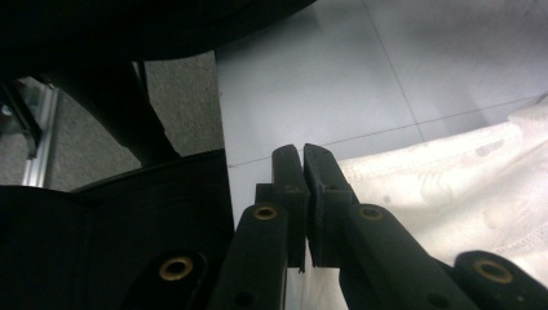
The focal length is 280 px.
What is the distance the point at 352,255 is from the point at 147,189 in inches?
6.71

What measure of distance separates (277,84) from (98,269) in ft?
0.519

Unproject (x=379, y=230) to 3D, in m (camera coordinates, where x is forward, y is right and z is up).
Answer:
(0.065, 0.025, -0.018)

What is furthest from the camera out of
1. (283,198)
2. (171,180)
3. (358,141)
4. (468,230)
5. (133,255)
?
(171,180)

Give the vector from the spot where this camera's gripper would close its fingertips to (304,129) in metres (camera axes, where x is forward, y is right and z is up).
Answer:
(0.049, 0.009, 0.021)

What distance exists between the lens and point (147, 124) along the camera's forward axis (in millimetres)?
346

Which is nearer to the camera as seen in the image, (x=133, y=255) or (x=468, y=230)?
(x=468, y=230)

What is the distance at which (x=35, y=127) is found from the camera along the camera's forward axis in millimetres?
992

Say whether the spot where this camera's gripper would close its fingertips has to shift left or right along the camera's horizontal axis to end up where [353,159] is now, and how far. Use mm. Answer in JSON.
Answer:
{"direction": "right", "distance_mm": 33}

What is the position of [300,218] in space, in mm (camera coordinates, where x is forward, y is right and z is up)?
(79, 8, -18)

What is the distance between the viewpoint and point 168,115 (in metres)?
0.952

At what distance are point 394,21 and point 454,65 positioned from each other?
0.047m

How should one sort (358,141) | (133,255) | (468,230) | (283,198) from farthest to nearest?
1. (133,255)
2. (358,141)
3. (468,230)
4. (283,198)

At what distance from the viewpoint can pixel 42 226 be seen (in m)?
0.178

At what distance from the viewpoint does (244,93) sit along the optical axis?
0.581 ft

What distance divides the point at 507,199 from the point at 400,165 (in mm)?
48

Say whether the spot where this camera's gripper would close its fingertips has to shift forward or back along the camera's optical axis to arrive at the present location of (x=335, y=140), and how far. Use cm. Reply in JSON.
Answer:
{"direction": "forward", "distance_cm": 4.3}

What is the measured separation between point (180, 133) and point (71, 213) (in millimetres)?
759

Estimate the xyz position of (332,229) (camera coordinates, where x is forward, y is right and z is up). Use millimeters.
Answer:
(77, 16, -21)

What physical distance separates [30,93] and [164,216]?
124.7 centimetres

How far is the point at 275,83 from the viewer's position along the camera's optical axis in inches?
6.93

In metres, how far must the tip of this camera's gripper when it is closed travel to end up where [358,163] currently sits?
0.045

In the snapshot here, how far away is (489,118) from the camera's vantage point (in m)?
0.146

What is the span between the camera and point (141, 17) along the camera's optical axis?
0.151 meters

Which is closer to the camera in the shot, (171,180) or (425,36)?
(425,36)

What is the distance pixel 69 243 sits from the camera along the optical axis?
177 millimetres

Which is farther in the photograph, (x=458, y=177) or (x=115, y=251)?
(x=115, y=251)
